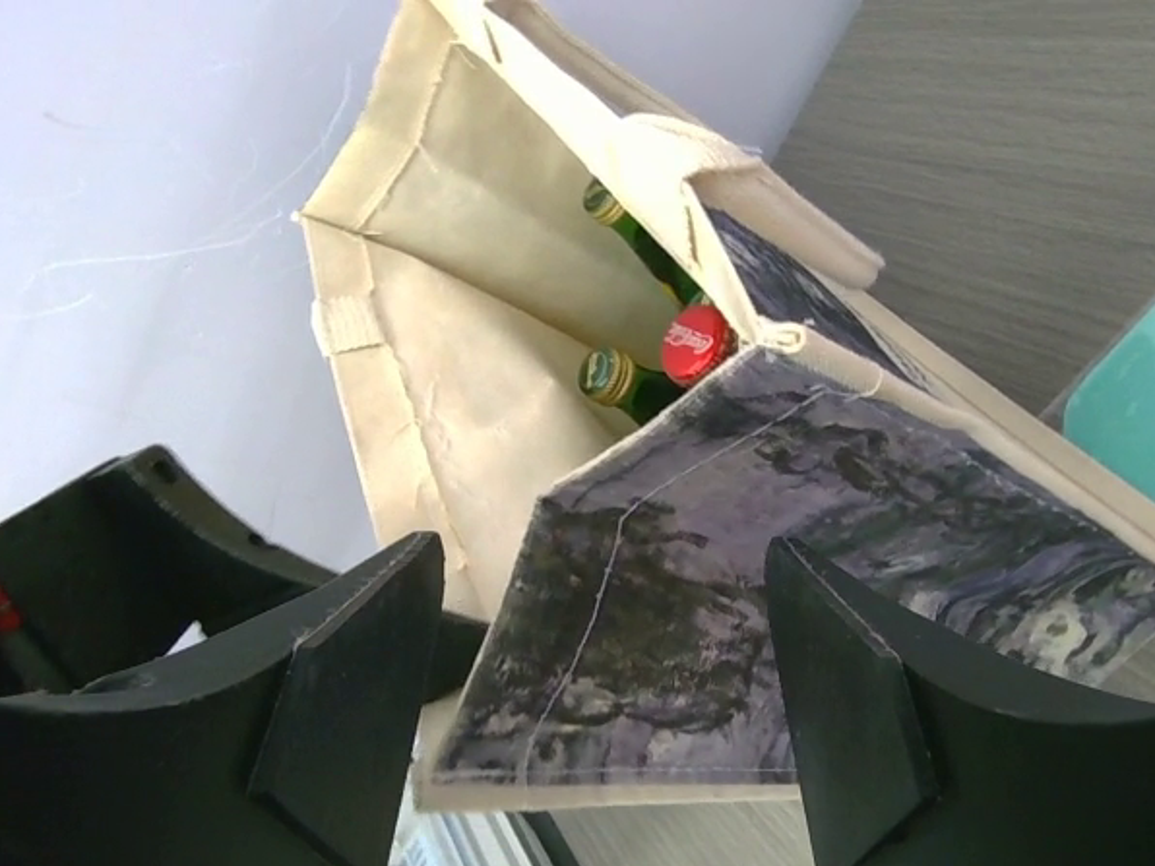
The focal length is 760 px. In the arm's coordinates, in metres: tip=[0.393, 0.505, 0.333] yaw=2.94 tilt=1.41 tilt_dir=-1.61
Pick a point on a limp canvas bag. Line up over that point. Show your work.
Limp canvas bag: at (605, 537)
Where the gripper would land: (1094, 721)
Offset right in the picture ~ -0.019 m
Offset up in the picture ~ 0.015 m
Picture right, in the arm's axes = (cos(yaw), sin(yaw)) = (cos(2.94), sin(2.94)) = (-0.980, 0.200)
Picture up, in the arm's axes = (-sin(yaw), cos(yaw)) = (-0.200, -0.980)
Move = offset right * picture right + offset up * picture up = -0.019 * (-0.980, 0.200) + 0.015 * (-0.200, -0.980) = (0.016, -0.018) m
New position = tip + move = (0.393, 0.505) + (0.016, -0.018) = (0.409, 0.487) m
Length of the move = sqrt(0.016**2 + (-0.018)**2) = 0.024 m
Lined up to begin with (within 0.02 m)? 0.024 >= 0.02, so no
